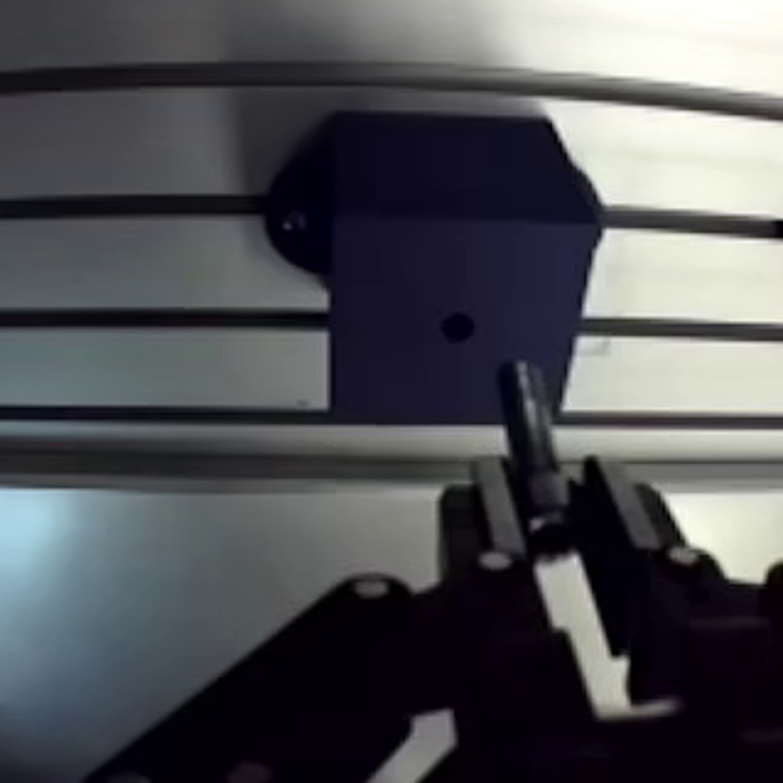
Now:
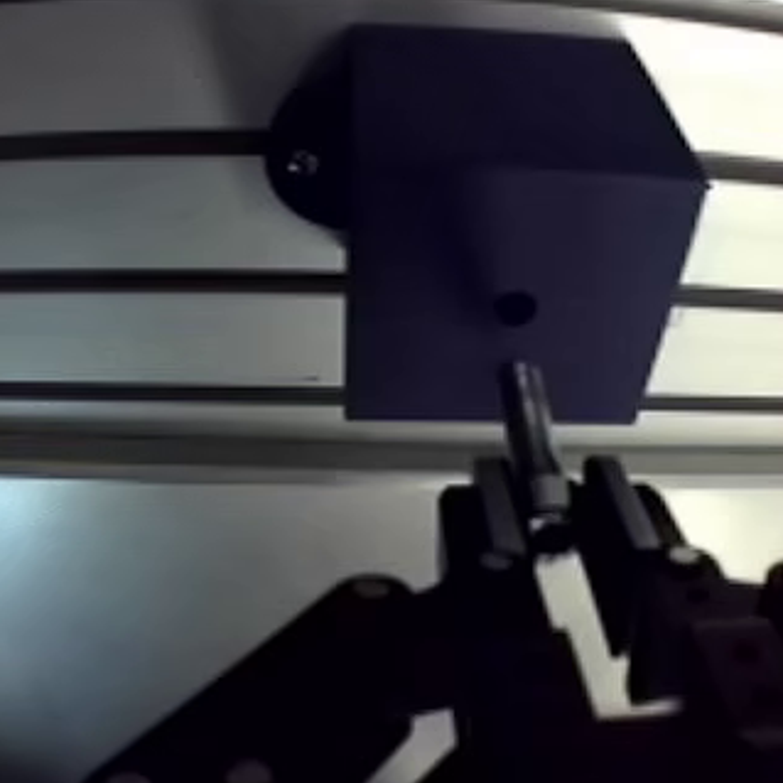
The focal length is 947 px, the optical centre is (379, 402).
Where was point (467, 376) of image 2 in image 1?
[423, 384]
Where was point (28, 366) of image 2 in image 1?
[62, 393]
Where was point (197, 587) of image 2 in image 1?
[201, 592]
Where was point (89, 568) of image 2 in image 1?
[107, 574]
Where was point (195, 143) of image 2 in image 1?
[207, 206]
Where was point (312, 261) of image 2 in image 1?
[302, 301]
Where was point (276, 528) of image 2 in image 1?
[270, 535]
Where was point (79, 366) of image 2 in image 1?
[106, 392]
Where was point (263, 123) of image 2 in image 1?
[263, 190]
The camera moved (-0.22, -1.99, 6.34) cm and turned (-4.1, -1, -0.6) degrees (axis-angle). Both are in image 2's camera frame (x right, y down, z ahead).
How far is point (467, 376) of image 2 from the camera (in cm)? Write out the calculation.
In image 1: (423, 384)
Lens distortion: small
Without the rotation = (423, 384) rotated by (4.1, 1, 0.6) degrees = (440, 317)
Disparity in y = 317 - 376 = -59 px
Pixels from centre = 317 - 402 = -85 px
Depth = (focal length * move down - pixels from centre * move ahead) / disparity = (947 * (-1.99) - (-85) * 6.34) / (-59) = (-1884.53 - (-538.9)) / (-59) = -1345.63 / (-59) = 22.8 cm
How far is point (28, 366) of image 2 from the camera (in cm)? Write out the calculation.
In image 1: (62, 393)
Lens distortion: too large to triangulate
Depth: about 31.3 cm
